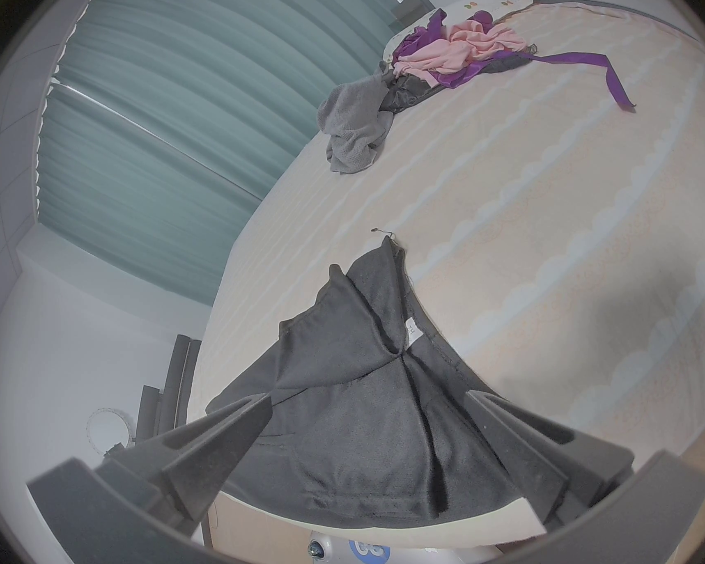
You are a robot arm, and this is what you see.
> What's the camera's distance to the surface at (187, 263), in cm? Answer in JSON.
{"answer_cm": 198.1}
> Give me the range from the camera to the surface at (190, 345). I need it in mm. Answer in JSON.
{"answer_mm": 1887}
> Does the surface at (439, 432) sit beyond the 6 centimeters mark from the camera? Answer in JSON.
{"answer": true}
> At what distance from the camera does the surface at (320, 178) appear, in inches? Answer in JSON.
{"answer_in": 21.2}
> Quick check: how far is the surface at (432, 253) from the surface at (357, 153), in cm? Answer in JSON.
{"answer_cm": 24.9}
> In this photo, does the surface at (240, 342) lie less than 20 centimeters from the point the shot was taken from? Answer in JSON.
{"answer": false}
